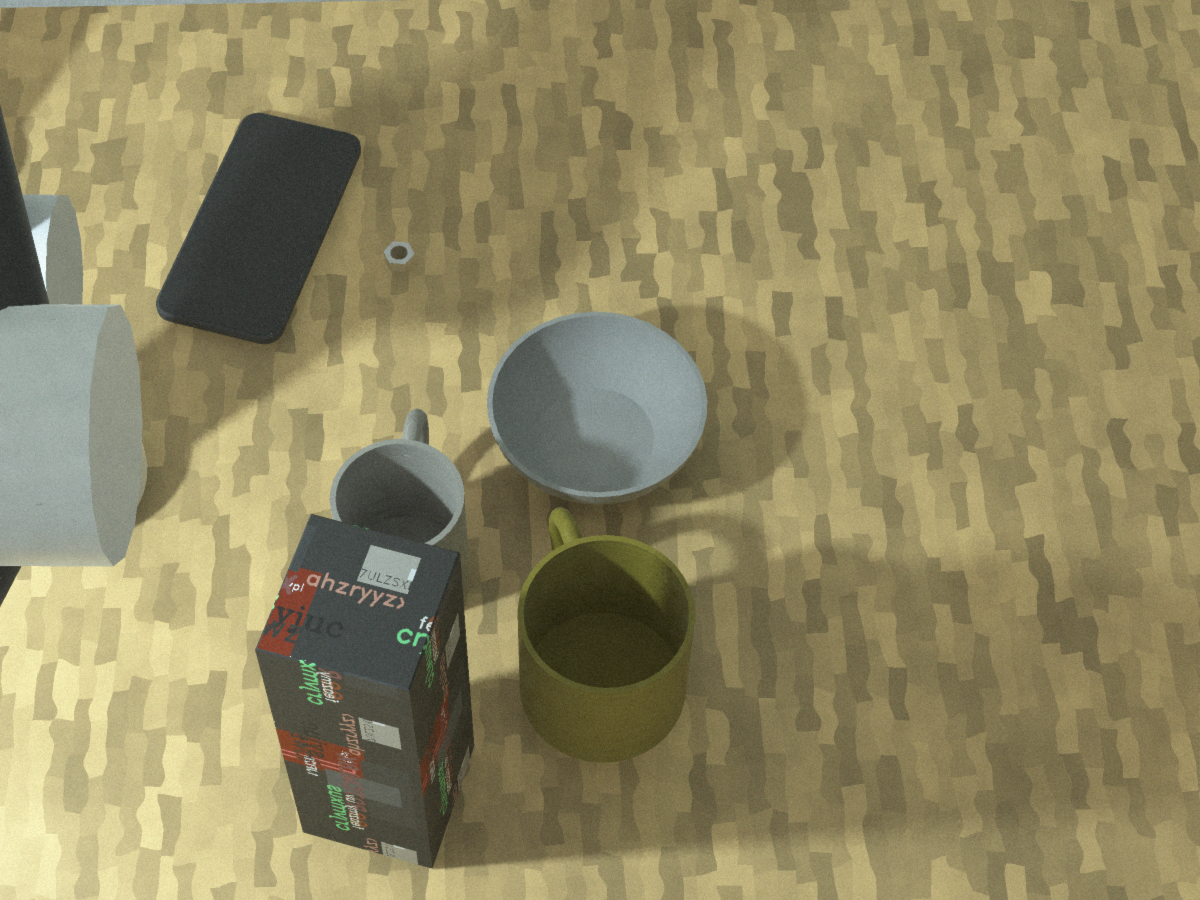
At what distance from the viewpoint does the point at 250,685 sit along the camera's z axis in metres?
1.142

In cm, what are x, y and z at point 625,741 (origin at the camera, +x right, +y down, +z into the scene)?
(1.3, 14.9, 110.3)

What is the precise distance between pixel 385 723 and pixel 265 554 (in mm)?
259

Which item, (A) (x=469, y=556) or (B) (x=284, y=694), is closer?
(B) (x=284, y=694)

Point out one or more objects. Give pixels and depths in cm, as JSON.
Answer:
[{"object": "mug", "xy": [603, 641], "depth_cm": 115.5}, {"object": "nut", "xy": [397, 250], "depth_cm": 128.8}]

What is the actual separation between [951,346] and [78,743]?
1.777ft

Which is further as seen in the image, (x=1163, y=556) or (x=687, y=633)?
(x=1163, y=556)

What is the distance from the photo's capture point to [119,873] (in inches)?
42.75

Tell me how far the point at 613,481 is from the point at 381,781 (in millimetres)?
265

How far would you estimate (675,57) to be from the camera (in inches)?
54.23

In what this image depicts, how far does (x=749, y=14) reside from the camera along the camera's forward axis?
4.587ft

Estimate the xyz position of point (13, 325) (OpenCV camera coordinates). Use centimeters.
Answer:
(-17.1, -3.6, 63.0)

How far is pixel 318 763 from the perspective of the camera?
1.011 m

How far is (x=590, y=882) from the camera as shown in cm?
108.8

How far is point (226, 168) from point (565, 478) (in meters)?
0.299

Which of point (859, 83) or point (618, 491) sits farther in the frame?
point (859, 83)

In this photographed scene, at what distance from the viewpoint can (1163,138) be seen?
1.350 metres

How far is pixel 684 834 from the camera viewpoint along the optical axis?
1.103 m
